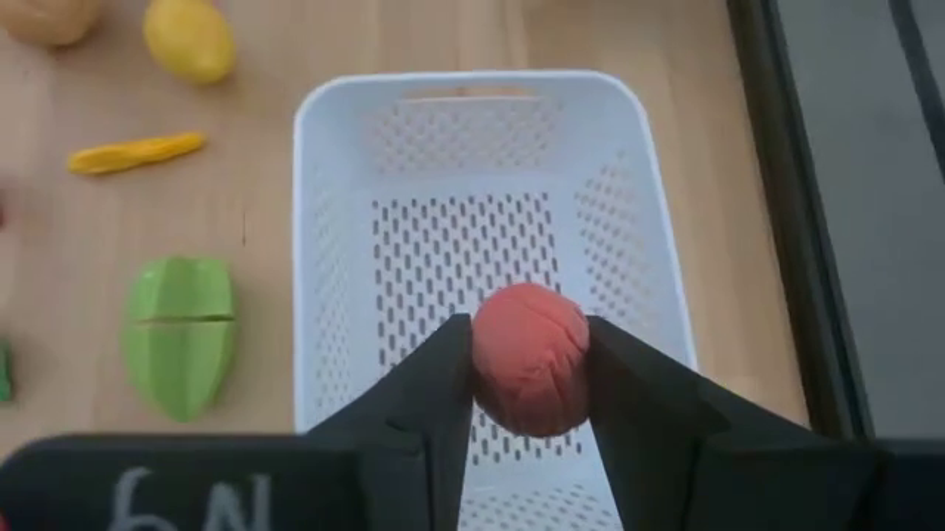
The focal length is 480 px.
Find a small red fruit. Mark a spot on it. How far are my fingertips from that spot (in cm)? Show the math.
Where the fingertips would meet: pixel (516, 345), depth ≈ 10.9 cm
Small red fruit: pixel (530, 359), depth ≈ 9.9 cm
Ahead = object depth - fingertip depth = 9.9 - 10.9 = -1.0 cm
Right of the fingertips ≈ 0.2 cm
Down from the fingertips ≈ 0.1 cm
Total distance = sqrt(ahead^2 + right^2 + down^2) = sqrt((-1.0)^2 + 0.2^2 + 0.1^2) = 1.0 cm
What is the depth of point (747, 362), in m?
0.283
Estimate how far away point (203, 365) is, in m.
0.219
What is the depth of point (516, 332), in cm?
10.2
